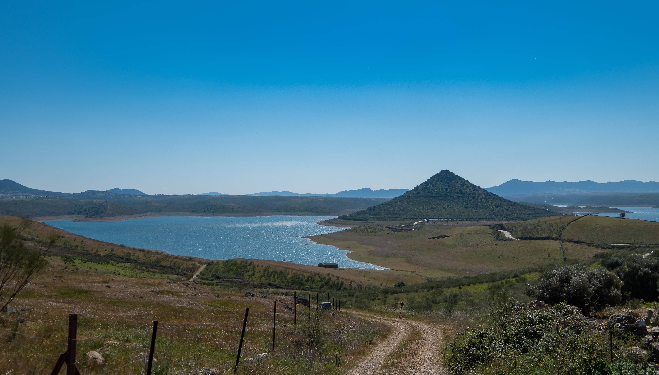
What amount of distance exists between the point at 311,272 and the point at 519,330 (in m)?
45.5

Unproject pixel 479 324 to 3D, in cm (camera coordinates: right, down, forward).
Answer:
(747, 684, 1702)

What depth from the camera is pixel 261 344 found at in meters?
13.1

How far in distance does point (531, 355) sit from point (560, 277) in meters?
12.4

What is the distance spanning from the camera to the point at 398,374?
11.5m

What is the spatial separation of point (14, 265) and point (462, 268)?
69537mm

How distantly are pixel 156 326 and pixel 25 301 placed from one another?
14051mm

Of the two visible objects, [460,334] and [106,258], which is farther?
[106,258]

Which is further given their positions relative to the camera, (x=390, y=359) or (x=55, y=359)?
(x=390, y=359)

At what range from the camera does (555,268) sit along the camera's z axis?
68.4 ft

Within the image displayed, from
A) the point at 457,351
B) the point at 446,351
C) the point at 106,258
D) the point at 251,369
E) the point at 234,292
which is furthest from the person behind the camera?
the point at 106,258

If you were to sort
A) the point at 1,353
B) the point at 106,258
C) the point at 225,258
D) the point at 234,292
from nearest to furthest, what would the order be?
1. the point at 1,353
2. the point at 234,292
3. the point at 106,258
4. the point at 225,258

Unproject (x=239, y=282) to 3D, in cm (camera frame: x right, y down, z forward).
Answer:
(-1161, 1232, 4425)

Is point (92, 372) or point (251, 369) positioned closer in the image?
point (92, 372)

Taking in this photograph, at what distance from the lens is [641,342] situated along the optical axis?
8.96m

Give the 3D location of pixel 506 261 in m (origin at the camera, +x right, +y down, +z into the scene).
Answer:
(35.50, 14.92, 68.50)

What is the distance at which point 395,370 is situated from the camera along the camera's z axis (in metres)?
11.9

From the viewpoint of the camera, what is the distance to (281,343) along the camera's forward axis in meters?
13.3

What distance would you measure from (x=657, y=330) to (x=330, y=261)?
233ft

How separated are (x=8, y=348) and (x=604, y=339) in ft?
46.4

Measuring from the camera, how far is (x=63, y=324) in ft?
38.7

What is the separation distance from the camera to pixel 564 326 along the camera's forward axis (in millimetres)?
10273

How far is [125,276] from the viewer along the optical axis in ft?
121
